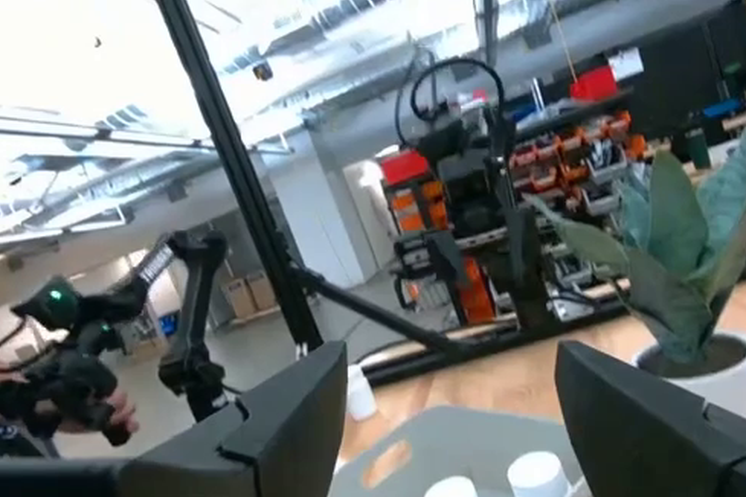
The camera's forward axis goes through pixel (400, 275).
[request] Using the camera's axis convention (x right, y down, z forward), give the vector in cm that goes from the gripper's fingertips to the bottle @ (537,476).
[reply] [7.8, 11.3, 20.9]
